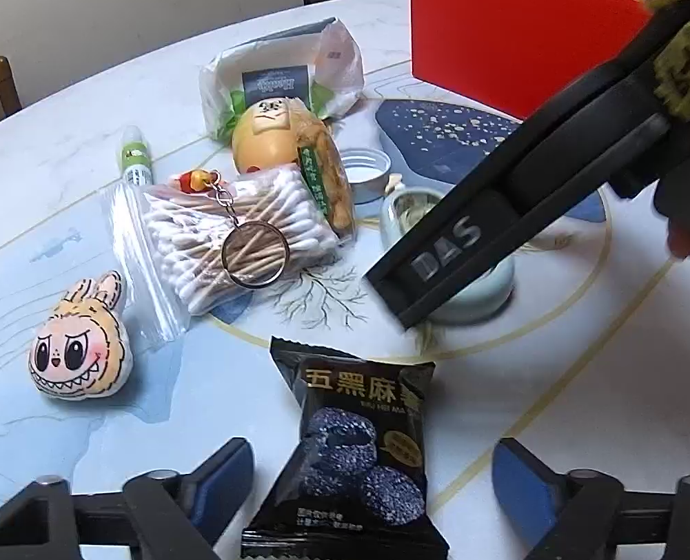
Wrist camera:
**Question:** Distance, the point at 268,322 to the point at 160,33?
A) 597 mm B) 1200 mm
**Answer:** B)

**Question:** Tell me: the point at 268,322 or the point at 580,495, which is nearer the camera?
A) the point at 580,495 B) the point at 268,322
**Answer:** A)

**Question:** From the camera, how far is the point at 96,140?
A) 195 mm B) 100 mm C) 379 mm D) 739 mm
**Answer:** C)

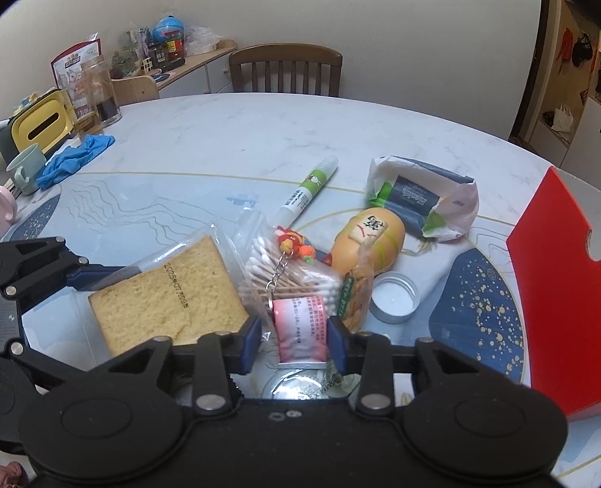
**Question:** Distance, the point at 280,254 to the point at 296,254?
**Answer:** 11 mm

**Question:** Tell me: the point at 296,254 or the point at 400,149, which is nearer the camera?
A) the point at 296,254 B) the point at 400,149
**Answer:** A)

**Question:** From the camera, how far is the point at 349,443?
A) 30 mm B) 45 mm
**Answer:** B)

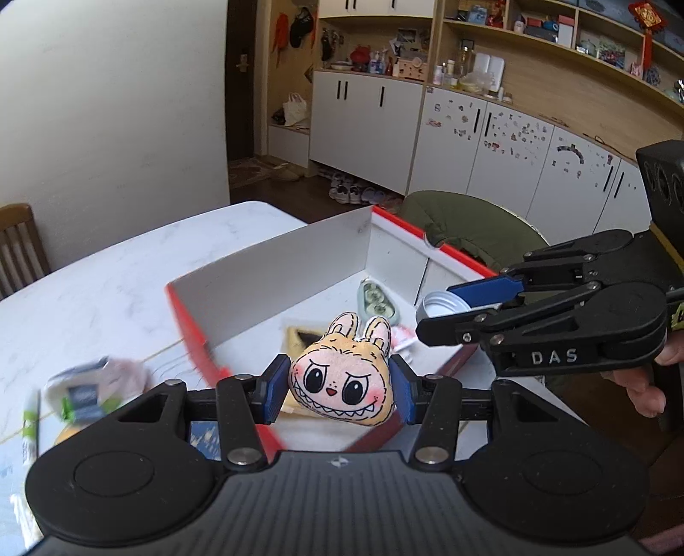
**Question:** Distance, the point at 482,37 to the point at 251,76?
A) 2962 mm B) 1467 mm C) 4209 mm D) 2085 mm
**Answer:** D)

**Question:** Tell me: the point at 251,76 or the point at 482,37, which is nearer the camera?
A) the point at 251,76 B) the point at 482,37
**Answer:** B)

**Question:** From the camera, how far is the point at 366,93?
A) 9155 mm B) 1909 mm C) 4180 mm
**Answer:** B)

